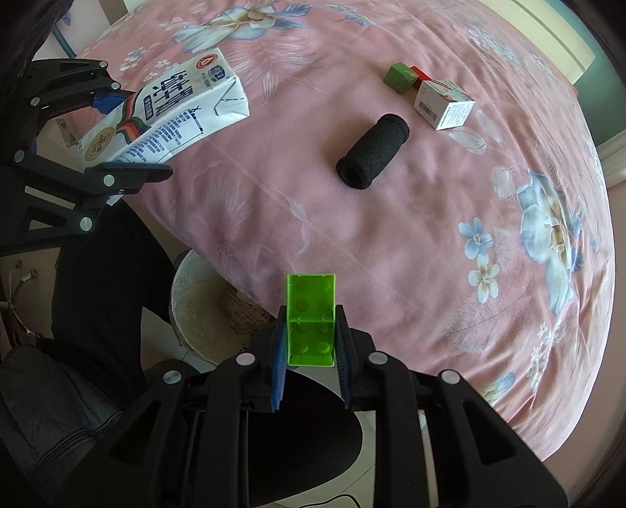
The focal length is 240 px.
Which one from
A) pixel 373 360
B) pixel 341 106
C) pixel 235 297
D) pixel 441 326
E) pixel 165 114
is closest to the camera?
pixel 373 360

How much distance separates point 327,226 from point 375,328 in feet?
0.305

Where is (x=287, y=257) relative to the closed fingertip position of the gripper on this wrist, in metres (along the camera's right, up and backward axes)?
(-0.019, 0.036, -0.060)

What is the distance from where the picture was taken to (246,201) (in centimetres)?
18.9

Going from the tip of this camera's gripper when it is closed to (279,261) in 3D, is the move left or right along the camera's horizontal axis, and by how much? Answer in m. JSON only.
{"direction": "left", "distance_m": 0.026}

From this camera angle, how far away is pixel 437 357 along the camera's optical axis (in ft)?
0.604

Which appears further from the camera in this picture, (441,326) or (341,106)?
(341,106)

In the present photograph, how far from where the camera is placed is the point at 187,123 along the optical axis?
0.361 ft

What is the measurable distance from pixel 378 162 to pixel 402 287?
102 mm

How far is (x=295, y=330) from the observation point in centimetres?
10.5

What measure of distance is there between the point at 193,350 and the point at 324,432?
0.908 ft

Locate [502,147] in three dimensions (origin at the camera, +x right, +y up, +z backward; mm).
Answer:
(258, 145, -219)

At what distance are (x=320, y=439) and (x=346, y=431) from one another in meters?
0.039

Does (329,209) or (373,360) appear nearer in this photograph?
(373,360)

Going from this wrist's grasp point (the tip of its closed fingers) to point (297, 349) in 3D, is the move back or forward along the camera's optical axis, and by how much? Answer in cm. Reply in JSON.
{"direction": "back", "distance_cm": 2.6}

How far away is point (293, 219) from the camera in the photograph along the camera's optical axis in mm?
185

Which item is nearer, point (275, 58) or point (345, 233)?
point (345, 233)

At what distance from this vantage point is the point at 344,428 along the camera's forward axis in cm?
27.4

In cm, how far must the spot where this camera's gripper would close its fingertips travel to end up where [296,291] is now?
3.1

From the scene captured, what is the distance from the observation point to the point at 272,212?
186 millimetres

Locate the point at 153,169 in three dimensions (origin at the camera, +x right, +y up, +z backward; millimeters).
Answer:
(-95, 53, -116)

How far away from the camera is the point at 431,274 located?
0.184 m

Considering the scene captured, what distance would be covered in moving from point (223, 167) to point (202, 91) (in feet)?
0.311

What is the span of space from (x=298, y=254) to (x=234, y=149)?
0.108m

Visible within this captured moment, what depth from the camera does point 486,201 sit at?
0.656ft

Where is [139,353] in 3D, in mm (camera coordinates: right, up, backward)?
(-328, -187, -349)

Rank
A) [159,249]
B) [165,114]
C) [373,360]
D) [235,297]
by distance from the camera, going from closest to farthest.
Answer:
1. [373,360]
2. [165,114]
3. [159,249]
4. [235,297]
